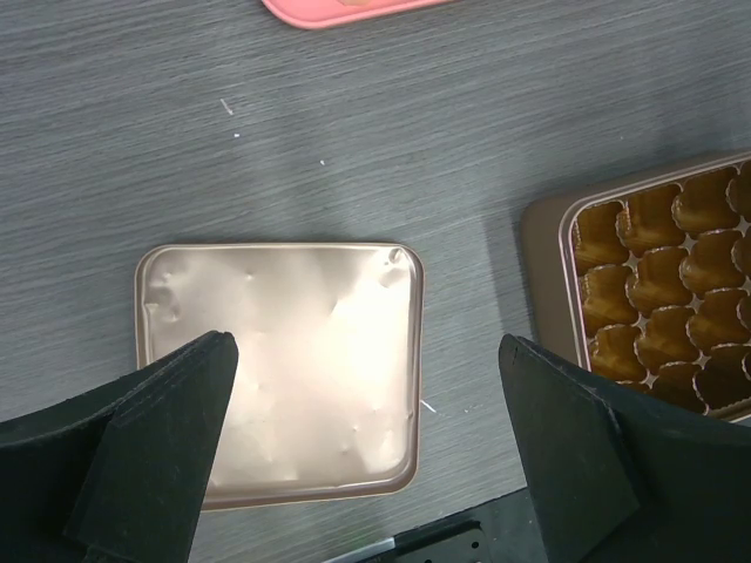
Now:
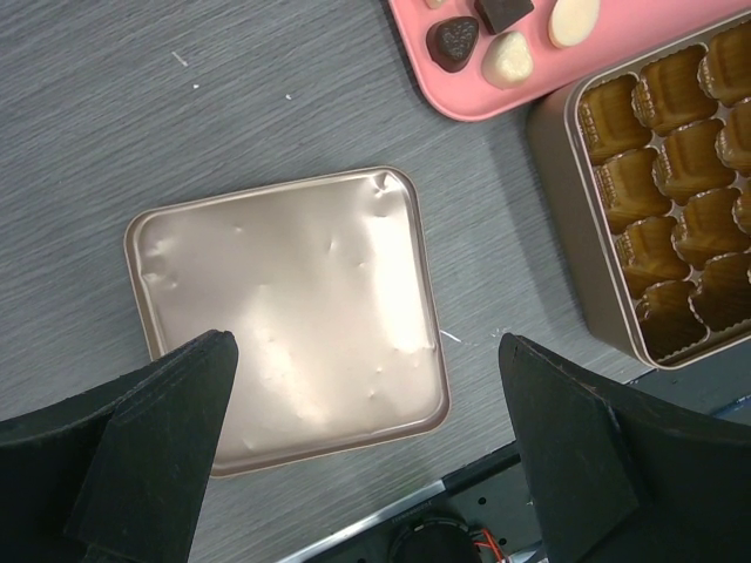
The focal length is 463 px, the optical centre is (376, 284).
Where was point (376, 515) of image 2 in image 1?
[326, 562]
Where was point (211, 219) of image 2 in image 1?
[225, 262]
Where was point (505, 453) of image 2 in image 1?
[455, 519]
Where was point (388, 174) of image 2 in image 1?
[400, 250]
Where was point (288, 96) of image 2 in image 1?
[322, 162]
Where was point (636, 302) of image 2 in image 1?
hidden
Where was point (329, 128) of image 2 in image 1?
[354, 198]
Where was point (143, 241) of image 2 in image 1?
[153, 271]
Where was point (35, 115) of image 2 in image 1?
[70, 131]
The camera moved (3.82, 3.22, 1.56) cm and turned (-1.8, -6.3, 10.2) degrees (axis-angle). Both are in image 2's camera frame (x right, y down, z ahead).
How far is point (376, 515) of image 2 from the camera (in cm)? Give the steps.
Same point in image 1: (326, 562)
Lens distortion: small
Without the rotation = (326, 562) rotated by (1.8, 6.3, -10.2) degrees = (425, 543)
Shift in x = 425 − 376 = 49 px
Pixels from centre = 425 − 376 = 49 px
Depth = (focal length × move right − pixels from centre × move ahead) / shift = (463 × 3.82 − 49 × 1.56) / 49 = (1768.66 − 76.44) / 49 = 1692.22 / 49 = 34.5 cm
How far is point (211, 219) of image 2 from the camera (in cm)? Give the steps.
Same point in image 1: (225, 262)
Lens distortion: small
Without the rotation = (225, 262) rotated by (1.8, 6.3, -10.2) degrees = (276, 270)
Shift in x = 276 − 211 = 65 px
Pixels from centre = 276 − 376 = -100 px
Depth = (focal length × move right − pixels from centre × move ahead) / shift = (463 × 3.82 − (-100) × 1.56) / 65 = (1768.66 − (-156)) / 65 = 1924.66 / 65 = 29.6 cm
